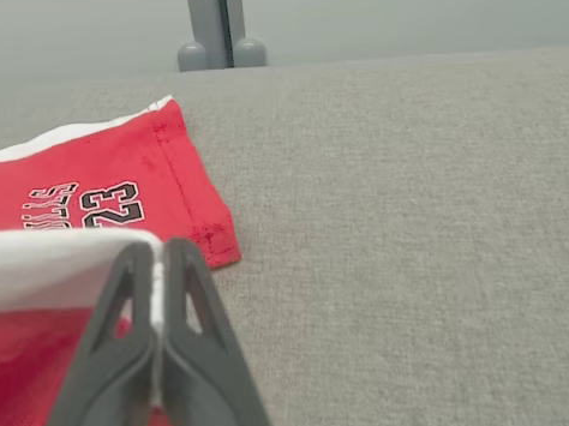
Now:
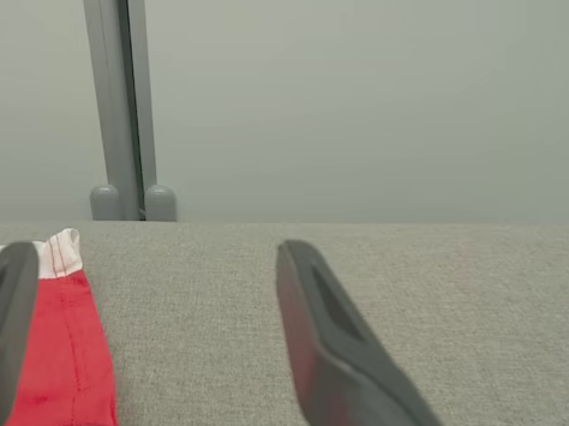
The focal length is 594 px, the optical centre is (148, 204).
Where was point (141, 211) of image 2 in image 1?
[230, 64]
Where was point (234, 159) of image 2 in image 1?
[327, 2]
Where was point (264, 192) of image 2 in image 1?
[360, 37]
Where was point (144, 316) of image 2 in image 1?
[251, 149]
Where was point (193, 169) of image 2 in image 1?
[283, 18]
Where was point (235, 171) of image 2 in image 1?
[328, 16]
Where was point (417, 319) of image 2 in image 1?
[534, 136]
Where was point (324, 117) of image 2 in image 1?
out of view
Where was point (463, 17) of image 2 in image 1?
out of view
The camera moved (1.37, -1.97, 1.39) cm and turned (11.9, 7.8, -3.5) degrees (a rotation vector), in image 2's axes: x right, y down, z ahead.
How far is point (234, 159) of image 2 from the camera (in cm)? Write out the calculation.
In image 1: (327, 2)
Lens distortion: small
Corrected for the turn = (327, 2) rotated by (-11.9, -7.8, 3.5) degrees = (243, 144)
Shift in y = 144 − 159 = -15 px
Pixels from centre = 144 − 204 = -60 px
Depth = (focal length × move down − pixels from centre × move ahead) / shift = (594 × (-1.97) − (-60) × 1.39) / (-15) = (-1170.18 − (-83.4)) / (-15) = -1086.78 / (-15) = 72.5 cm
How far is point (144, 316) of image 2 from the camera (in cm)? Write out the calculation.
In image 1: (251, 149)
Lens distortion: small
Corrected for the turn = (251, 149) rotated by (-11.9, -7.8, 3.5) degrees = (168, 277)
Shift in y = 277 − 316 = -39 px
Pixels from centre = 277 − 204 = 73 px
Depth = (focal length × move down − pixels from centre × move ahead) / shift = (594 × (-1.97) − 73 × 1.39) / (-39) = (-1170.18 − 101.47) / (-39) = -1271.65 / (-39) = 32.6 cm
